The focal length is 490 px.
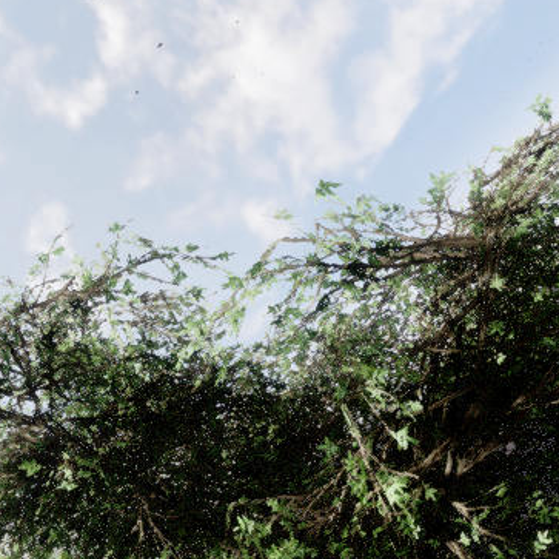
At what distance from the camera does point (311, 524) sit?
359 cm

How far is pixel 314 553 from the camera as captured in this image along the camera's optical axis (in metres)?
3.40

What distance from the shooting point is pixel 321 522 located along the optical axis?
11.7ft

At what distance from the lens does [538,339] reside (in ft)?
11.2

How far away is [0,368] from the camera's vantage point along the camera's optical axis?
11.5 ft

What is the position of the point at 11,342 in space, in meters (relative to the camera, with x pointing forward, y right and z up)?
(3.60, -2.03, -0.46)

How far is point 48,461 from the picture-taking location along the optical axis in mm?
4089

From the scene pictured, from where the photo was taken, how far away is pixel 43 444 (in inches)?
154

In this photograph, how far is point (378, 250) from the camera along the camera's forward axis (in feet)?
9.65

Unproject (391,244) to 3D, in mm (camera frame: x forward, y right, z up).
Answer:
(3108, 680, 239)

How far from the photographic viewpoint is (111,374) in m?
4.13
